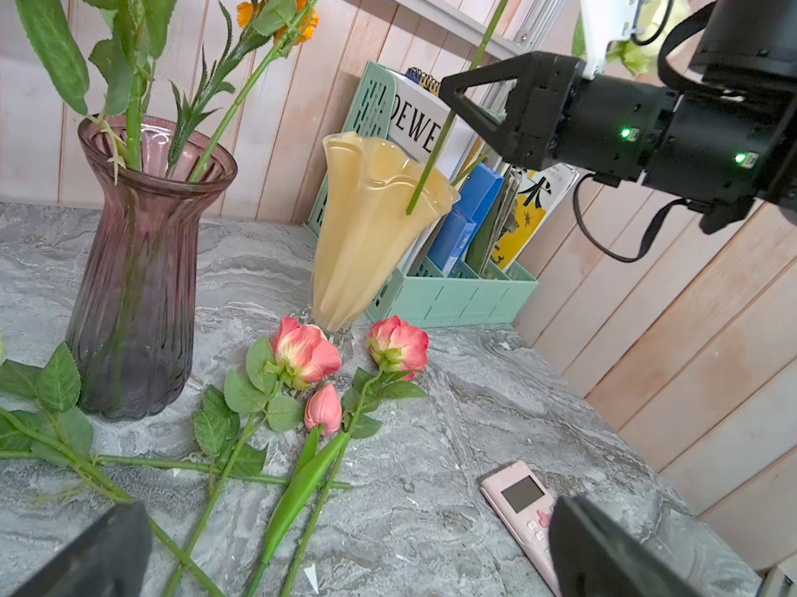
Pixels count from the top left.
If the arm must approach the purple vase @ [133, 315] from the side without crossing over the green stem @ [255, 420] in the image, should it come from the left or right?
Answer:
left
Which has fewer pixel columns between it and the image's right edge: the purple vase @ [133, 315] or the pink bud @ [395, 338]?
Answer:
the pink bud
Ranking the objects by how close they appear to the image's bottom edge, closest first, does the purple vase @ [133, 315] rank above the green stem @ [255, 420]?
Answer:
no
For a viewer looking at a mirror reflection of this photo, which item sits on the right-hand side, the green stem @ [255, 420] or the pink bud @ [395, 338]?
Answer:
the green stem
